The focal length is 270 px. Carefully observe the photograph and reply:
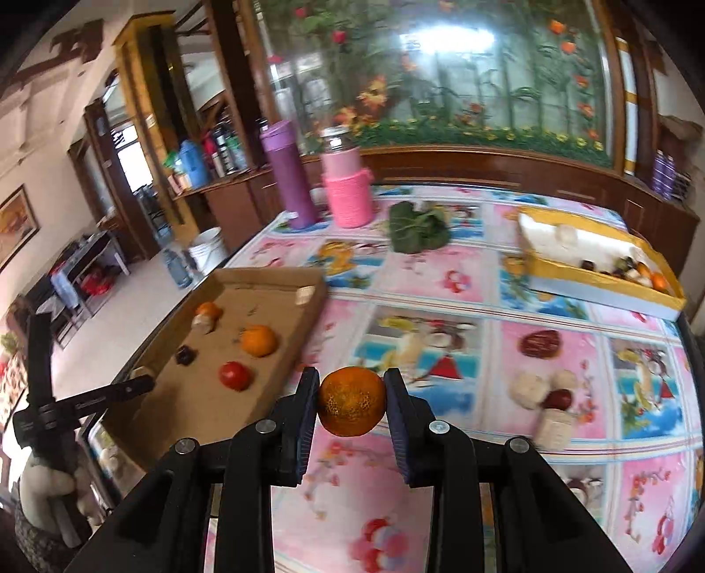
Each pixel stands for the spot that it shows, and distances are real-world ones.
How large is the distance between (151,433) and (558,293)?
0.519 m

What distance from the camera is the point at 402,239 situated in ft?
1.277

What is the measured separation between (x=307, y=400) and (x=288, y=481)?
3.3 cm

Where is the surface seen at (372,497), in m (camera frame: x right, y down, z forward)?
(0.018, 0.145, 0.165)

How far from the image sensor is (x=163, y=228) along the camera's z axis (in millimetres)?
3621

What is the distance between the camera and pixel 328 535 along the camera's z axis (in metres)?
0.145

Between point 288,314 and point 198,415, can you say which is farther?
point 288,314

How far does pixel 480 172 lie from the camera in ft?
3.337

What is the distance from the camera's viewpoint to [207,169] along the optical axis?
4.999 feet

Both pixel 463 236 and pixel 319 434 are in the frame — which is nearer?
pixel 319 434

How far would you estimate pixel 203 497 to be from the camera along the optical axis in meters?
0.054

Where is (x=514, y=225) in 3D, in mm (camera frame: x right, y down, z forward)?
(292, -138, 398)

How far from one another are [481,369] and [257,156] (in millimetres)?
1682

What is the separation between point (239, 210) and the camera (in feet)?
4.945

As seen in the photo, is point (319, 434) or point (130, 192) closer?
point (319, 434)

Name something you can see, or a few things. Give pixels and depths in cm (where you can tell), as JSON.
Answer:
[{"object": "tray", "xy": [303, 335], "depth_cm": 28.9}, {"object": "pink jar", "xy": [349, 190], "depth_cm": 43.3}, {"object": "purple bottle", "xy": [286, 173], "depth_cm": 45.9}, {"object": "yellow box", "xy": [607, 283]}]

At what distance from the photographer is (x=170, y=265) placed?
190.7 cm

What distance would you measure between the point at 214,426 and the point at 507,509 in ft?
0.862
